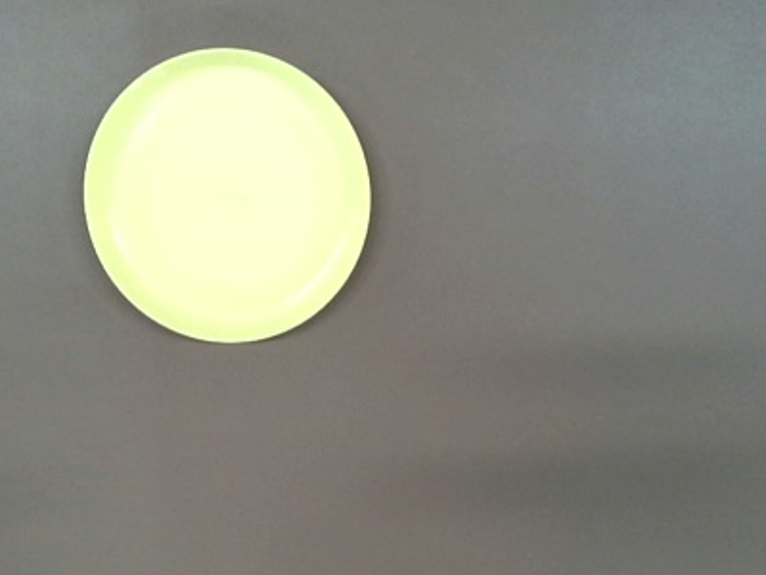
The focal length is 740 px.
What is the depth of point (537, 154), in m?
0.486
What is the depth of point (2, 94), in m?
0.481
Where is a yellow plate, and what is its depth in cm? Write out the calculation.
Pixel: (228, 196)
Opposite edges: (226, 48), (226, 342)
Size in pixels = 342 - 48 = 294 px
Real size ≈ 18.7 cm
Depth = focal length * real size / size in pixels = 740 * 18.7 / 294 = 47.1 cm
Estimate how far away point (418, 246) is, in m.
0.501
